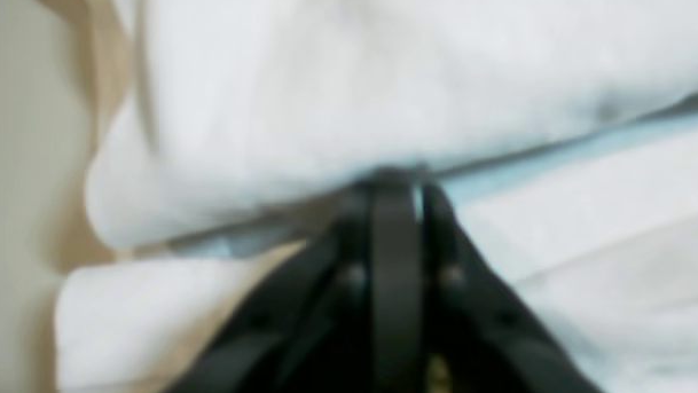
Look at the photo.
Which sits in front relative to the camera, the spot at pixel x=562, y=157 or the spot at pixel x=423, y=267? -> The spot at pixel x=423, y=267, I think.
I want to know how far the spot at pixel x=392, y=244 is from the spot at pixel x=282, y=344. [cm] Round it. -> That's roughly 3 centimeters.
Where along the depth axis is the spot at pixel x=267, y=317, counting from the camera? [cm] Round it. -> Estimated at 9 centimeters.
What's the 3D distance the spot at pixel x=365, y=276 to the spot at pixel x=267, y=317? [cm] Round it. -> Just about 2 centimeters.
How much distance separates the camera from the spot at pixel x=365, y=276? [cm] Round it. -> Estimated at 10 centimeters.
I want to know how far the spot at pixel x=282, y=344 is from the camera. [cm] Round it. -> 8 centimeters.
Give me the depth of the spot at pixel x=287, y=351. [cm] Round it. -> 8 centimeters.
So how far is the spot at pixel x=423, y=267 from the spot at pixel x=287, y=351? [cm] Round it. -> They're about 3 centimeters apart.
